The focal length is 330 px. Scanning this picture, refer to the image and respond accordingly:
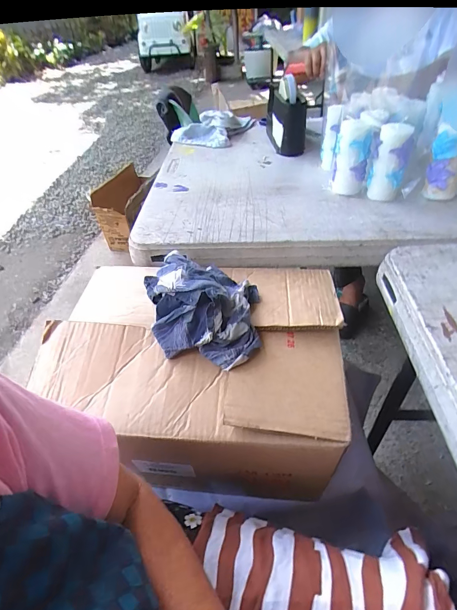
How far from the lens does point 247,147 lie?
0.793m

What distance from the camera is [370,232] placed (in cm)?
49.6

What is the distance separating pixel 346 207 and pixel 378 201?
57 millimetres

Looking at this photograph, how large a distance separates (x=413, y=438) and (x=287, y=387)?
86.9cm

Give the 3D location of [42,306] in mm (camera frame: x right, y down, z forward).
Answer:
(-937, 8, 1687)

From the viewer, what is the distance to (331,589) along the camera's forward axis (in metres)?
0.281

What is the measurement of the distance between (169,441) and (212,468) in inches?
3.71

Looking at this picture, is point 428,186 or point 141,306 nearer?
point 141,306

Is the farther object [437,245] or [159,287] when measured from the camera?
[437,245]

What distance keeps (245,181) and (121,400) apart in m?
0.464

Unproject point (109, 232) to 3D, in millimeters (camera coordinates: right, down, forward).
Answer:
(-685, -413, 1918)

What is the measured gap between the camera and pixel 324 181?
619 mm

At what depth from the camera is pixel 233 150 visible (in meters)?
0.804

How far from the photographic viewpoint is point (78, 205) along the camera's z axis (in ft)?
8.369

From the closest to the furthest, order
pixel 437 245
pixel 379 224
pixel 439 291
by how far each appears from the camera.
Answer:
1. pixel 439 291
2. pixel 437 245
3. pixel 379 224

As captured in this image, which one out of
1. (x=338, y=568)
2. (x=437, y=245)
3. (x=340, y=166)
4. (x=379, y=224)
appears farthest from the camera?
(x=340, y=166)

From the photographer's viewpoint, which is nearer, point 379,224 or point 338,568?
point 338,568

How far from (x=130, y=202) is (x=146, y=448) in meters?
1.599

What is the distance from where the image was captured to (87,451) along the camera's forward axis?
240 millimetres

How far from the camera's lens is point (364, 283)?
53.93 inches

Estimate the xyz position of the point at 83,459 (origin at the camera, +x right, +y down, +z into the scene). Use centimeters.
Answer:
(-10.0, 10.6, 23.1)

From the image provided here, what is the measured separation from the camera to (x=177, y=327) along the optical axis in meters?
0.397

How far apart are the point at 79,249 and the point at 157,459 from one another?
76.62 inches
